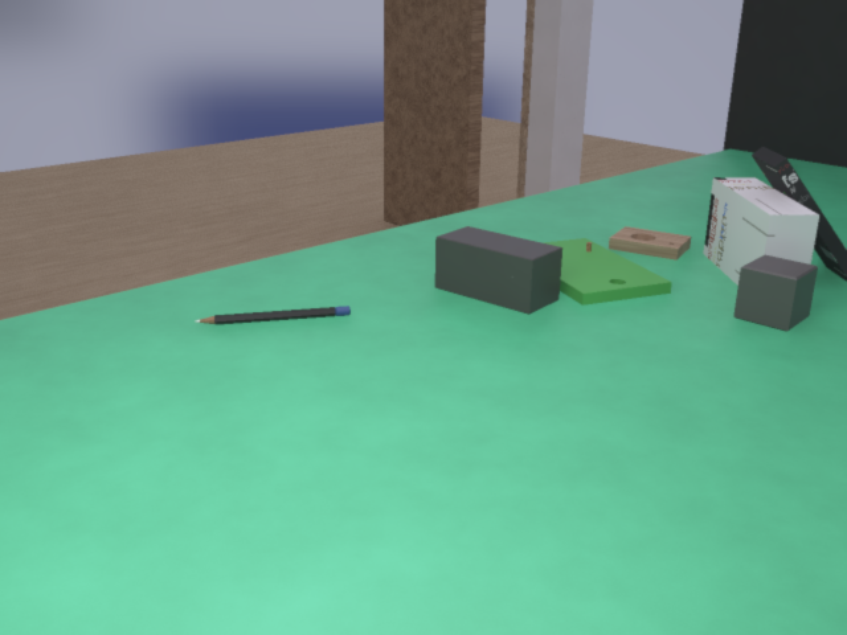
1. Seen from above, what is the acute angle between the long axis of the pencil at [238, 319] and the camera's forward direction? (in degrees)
76
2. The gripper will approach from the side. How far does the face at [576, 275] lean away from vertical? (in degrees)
90
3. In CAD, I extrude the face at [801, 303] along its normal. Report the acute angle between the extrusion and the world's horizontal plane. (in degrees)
0
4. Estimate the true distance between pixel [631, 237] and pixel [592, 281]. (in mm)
157
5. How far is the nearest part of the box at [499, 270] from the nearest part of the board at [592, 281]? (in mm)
13
